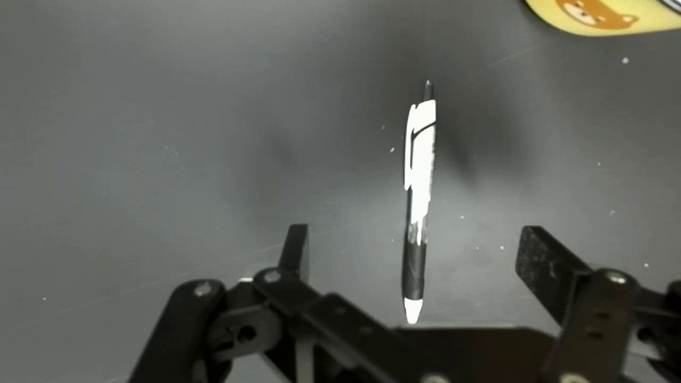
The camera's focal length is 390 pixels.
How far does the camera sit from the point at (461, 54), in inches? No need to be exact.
The point at (461, 54) sits about 8 in away.
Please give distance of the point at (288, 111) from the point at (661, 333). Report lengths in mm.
Straight line: 175 mm.
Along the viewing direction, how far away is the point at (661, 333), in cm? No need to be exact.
11 cm.
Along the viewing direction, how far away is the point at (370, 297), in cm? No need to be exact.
24 cm or so.
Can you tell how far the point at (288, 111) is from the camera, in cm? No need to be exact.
21 cm from the camera.
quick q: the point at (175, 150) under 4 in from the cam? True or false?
False.
